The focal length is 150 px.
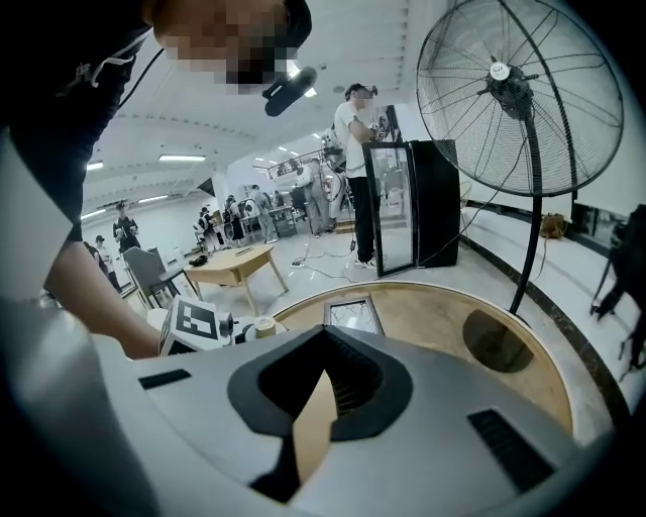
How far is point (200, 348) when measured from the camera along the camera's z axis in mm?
124

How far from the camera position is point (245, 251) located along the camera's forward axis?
1167 mm

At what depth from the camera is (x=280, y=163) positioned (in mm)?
3922

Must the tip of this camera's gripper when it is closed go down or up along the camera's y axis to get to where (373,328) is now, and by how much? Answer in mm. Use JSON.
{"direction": "down", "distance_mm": 95}

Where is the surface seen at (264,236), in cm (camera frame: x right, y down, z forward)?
(-156.7, -41.8, 376.9)

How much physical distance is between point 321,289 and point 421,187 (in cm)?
117.2

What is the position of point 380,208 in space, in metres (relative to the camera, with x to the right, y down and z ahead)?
(0.401, -0.329, 1.069)

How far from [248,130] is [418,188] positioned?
410.3 centimetres

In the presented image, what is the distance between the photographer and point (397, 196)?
1.061 m

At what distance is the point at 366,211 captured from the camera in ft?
4.128

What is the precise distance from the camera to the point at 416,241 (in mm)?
1190

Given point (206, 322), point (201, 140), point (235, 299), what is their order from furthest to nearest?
point (201, 140), point (235, 299), point (206, 322)

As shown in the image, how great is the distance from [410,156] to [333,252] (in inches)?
57.82

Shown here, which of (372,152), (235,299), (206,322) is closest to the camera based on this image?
(206,322)

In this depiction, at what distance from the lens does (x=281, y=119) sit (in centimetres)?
283.8

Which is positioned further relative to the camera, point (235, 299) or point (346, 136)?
point (235, 299)

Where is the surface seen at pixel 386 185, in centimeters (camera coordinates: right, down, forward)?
(44.1, -49.5, 102.1)

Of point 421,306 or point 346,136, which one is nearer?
point 421,306

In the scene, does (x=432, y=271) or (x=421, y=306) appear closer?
(x=421, y=306)

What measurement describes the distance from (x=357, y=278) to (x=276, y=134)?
4.198m

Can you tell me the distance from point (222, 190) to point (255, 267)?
483.4cm

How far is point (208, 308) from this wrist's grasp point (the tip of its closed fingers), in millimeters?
173

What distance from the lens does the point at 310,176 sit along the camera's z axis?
8.642 feet

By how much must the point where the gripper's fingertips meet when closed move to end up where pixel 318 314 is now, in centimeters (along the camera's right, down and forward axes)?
(-1.3, 11.8, 29.9)

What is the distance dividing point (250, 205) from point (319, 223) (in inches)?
65.94

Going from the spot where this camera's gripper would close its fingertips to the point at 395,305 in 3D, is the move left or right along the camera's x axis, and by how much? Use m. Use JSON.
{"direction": "right", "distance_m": 0.186}

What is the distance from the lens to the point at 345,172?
1.207m
